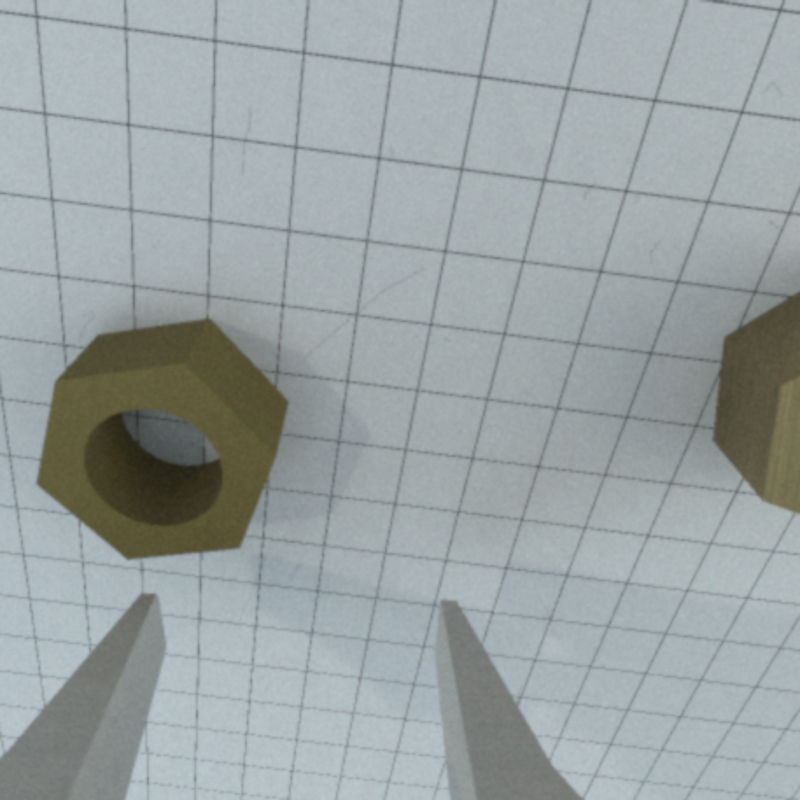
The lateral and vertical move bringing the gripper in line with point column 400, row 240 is 1 in right and 3 in up.
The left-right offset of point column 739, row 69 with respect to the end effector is 3 in right.
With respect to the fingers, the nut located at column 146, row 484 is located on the left.
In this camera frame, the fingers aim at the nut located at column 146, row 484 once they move up.
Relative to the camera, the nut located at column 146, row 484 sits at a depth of 5 in.
